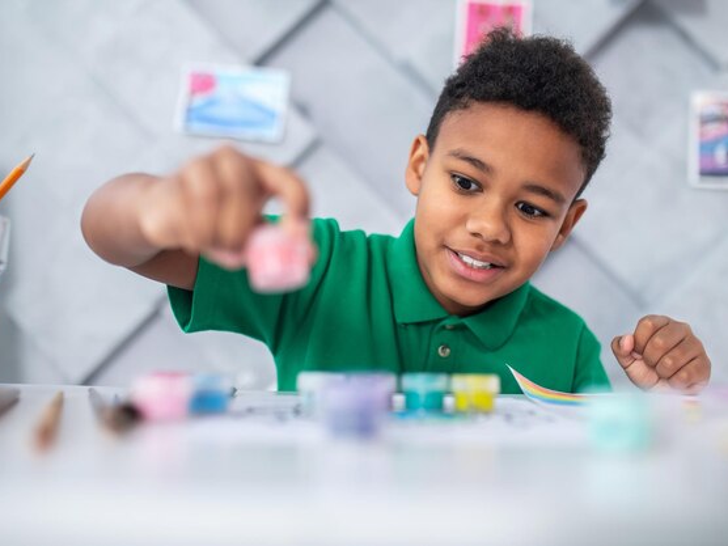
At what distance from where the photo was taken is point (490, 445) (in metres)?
0.25

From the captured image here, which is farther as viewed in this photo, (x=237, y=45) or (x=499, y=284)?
(x=237, y=45)

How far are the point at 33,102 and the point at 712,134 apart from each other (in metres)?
1.01

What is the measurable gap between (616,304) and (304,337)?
58cm

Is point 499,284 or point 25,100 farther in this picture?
point 25,100

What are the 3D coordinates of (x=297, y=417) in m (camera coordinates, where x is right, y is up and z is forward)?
(-0.03, -0.06, 0.30)

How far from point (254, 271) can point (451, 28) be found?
881 mm

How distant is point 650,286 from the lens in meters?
1.03

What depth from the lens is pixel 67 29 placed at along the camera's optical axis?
1.01 m

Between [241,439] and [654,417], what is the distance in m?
0.15

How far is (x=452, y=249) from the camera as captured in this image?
634 millimetres

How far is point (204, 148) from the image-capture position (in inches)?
39.7

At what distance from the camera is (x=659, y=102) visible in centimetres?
104

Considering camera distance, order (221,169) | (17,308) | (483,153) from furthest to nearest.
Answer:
(17,308), (483,153), (221,169)

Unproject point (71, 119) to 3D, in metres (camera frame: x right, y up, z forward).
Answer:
(-0.42, 0.22, 1.00)

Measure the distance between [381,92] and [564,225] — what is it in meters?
0.43

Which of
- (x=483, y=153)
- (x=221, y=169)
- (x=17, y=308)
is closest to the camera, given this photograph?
(x=221, y=169)

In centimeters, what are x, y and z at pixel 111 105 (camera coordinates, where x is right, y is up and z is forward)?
(-37, 25, 100)

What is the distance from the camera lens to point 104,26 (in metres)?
1.01

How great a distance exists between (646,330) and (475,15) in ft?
2.02

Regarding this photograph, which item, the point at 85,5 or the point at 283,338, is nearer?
the point at 283,338

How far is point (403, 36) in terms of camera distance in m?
1.03

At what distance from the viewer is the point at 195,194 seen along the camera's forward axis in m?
0.27
